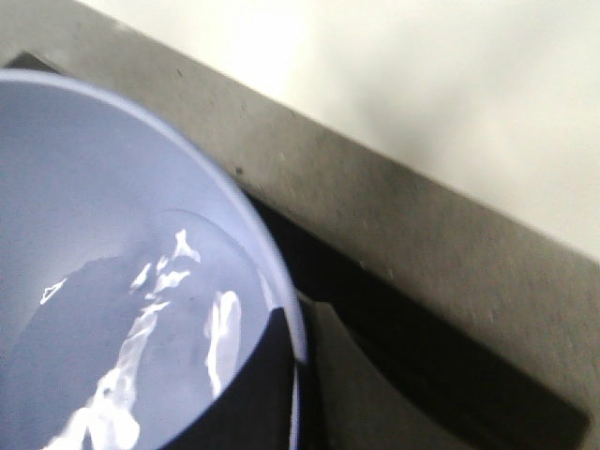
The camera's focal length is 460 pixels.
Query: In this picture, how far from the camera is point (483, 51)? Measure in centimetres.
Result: 29.7
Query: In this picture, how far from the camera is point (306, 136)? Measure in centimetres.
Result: 46.5
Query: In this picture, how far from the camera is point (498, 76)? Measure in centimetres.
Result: 30.4
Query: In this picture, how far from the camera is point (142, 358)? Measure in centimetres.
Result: 15.1
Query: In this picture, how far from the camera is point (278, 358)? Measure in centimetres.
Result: 8.6
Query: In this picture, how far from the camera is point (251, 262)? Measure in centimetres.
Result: 14.0
